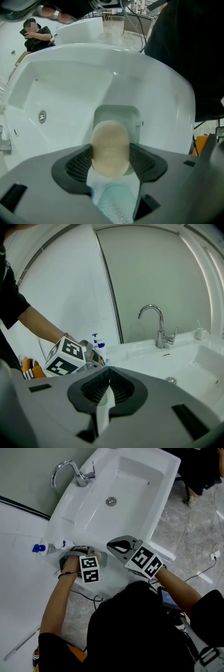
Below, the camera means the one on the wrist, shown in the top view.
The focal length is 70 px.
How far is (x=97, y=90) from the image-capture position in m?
0.13

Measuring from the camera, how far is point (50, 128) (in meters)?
0.12

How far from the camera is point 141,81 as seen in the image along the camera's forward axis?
0.13 meters

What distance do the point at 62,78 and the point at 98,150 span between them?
0.620 ft

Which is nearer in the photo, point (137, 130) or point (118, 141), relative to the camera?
point (118, 141)

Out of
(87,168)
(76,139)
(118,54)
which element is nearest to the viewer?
(87,168)

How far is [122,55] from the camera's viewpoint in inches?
5.07

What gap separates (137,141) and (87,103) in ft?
0.37

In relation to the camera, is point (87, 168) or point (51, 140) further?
point (51, 140)

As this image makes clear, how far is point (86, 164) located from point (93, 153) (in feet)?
0.06

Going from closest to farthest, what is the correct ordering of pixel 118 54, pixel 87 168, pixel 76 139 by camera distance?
pixel 87 168
pixel 76 139
pixel 118 54

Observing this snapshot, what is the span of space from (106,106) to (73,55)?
0.20 meters

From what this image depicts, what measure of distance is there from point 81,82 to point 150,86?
0.14 meters

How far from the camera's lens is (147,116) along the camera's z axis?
4.57 inches

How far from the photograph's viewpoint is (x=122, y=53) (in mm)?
128

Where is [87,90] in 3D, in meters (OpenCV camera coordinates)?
(-0.048, -0.044, 0.128)

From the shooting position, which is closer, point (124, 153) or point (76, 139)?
point (124, 153)

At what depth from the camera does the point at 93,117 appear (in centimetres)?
11.5

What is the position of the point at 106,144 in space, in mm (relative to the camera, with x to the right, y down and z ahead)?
(-8, 43, 85)

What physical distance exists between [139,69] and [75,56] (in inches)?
7.24

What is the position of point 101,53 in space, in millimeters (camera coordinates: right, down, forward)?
(-26, -144, 134)

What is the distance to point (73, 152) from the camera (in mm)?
63

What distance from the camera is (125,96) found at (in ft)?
0.40
